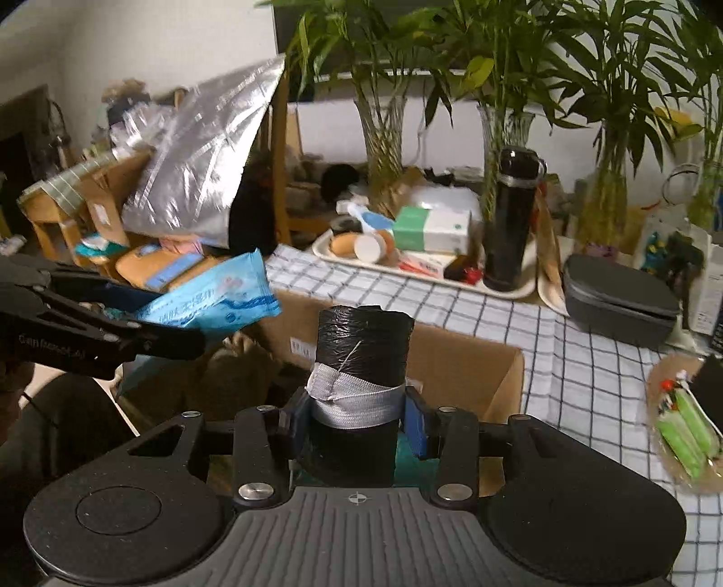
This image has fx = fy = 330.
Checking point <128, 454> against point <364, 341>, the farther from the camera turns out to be point <364, 341>.
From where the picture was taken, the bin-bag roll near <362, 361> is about 0.127 metres away.
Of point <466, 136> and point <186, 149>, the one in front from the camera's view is point <186, 149>.
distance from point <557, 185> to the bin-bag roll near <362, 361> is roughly 0.955 metres
